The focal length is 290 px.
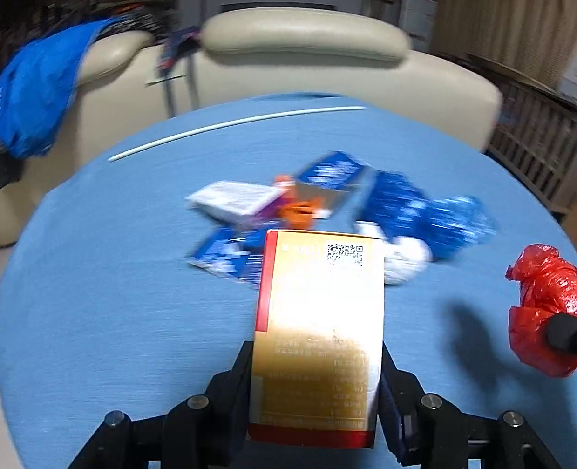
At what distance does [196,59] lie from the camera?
0.611m

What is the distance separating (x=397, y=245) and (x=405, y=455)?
18.2 centimetres

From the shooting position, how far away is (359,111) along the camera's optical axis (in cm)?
63.7

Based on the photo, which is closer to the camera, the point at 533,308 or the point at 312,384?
the point at 312,384

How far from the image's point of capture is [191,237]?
0.919ft

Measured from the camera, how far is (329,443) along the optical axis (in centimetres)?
7.6

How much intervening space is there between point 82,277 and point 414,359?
1.039ft

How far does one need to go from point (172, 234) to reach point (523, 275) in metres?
0.306

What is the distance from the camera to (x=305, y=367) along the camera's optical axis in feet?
0.288

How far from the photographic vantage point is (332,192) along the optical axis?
280mm

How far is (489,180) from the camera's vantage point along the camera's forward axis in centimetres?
42.7

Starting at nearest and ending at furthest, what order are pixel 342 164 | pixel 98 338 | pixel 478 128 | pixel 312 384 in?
1. pixel 312 384
2. pixel 98 338
3. pixel 342 164
4. pixel 478 128

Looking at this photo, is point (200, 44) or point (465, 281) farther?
point (200, 44)

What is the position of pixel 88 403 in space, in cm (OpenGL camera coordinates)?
(-15.3, -11.6, -14.6)

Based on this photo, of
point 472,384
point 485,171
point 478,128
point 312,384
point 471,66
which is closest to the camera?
point 312,384

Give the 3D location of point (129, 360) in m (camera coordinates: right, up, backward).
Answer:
(-0.124, -0.090, -0.178)

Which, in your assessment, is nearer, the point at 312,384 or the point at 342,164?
the point at 312,384

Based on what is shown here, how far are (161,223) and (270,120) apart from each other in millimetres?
340

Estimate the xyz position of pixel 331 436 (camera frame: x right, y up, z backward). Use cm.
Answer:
(1.3, -6.6, -7.7)

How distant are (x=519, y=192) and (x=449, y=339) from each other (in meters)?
0.415

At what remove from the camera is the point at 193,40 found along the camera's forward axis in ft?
1.888

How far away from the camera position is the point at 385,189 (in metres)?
0.248

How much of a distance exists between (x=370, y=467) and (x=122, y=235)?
31.6cm
